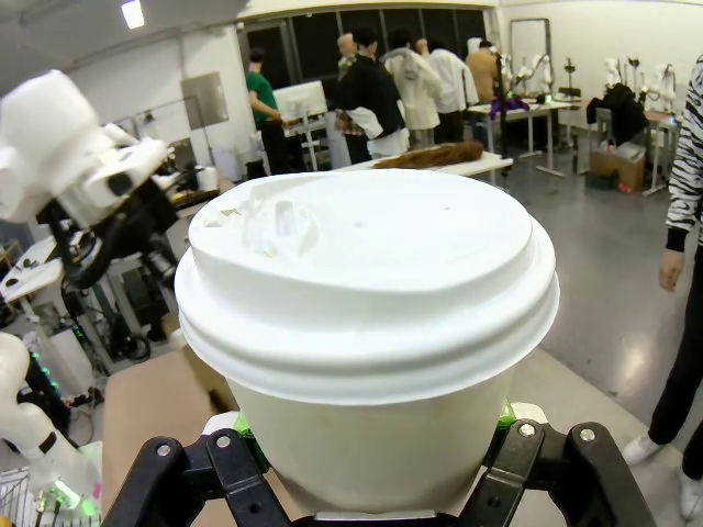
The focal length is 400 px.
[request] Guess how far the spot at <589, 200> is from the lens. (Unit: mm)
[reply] Roughly 3528 mm from the viewpoint.
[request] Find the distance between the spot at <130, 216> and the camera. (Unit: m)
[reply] Around 0.368 m.
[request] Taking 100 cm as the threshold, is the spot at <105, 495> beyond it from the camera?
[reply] No.
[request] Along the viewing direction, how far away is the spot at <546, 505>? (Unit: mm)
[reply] I'd say 462 mm.
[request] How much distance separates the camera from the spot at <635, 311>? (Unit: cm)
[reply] 203.6 cm from the camera.
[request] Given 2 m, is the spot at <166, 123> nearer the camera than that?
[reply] No.
